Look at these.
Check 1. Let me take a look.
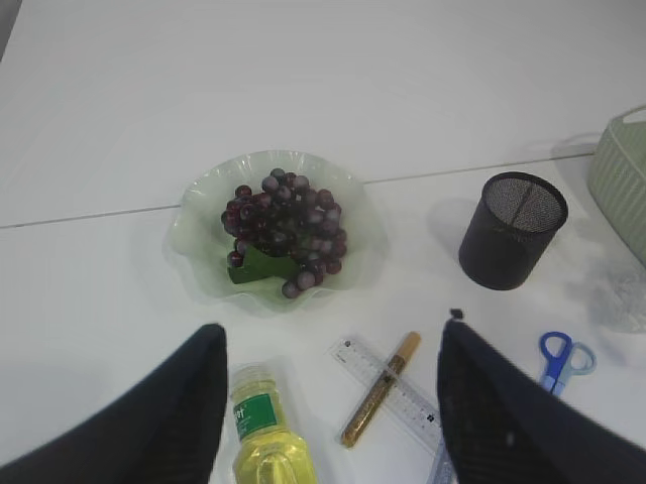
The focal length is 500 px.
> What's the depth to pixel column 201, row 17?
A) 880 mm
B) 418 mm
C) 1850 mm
A
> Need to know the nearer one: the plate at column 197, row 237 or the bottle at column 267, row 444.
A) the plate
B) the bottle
B
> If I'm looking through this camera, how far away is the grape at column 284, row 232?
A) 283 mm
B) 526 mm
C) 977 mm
B
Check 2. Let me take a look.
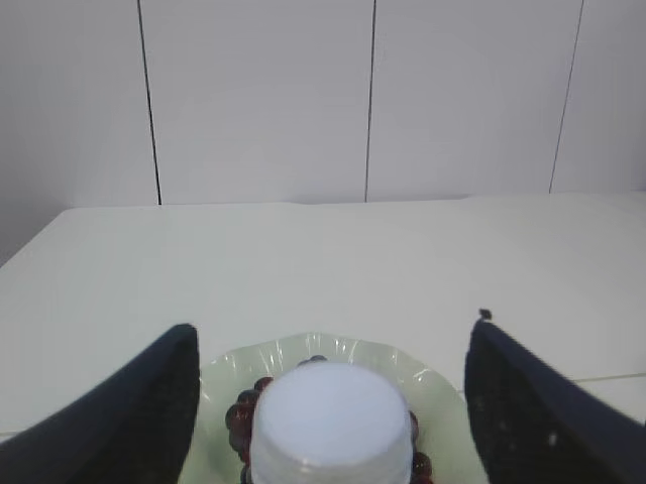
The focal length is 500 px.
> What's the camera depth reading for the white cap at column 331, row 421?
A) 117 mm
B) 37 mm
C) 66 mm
A
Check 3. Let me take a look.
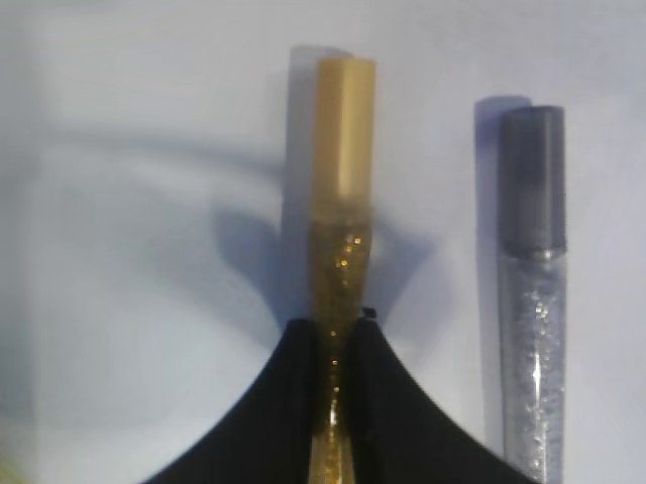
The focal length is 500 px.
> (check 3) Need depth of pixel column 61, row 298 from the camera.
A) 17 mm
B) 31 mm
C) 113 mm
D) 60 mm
C
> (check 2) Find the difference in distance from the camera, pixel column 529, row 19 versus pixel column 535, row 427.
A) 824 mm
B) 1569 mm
A
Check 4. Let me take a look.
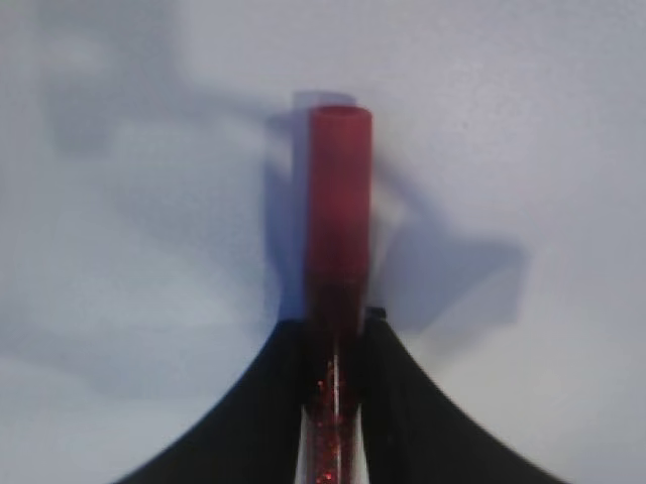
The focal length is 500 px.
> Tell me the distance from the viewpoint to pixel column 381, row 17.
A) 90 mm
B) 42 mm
A
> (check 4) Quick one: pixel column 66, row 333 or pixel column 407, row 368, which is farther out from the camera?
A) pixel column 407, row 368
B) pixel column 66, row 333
B
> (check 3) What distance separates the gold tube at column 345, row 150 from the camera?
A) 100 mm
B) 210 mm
A
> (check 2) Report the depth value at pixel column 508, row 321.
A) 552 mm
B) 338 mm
A
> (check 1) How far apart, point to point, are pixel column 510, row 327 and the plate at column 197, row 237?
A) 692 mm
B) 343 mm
B
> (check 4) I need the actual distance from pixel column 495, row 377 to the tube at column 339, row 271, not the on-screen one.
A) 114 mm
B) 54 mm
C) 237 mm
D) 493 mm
B
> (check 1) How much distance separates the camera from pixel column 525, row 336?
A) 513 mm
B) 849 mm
A
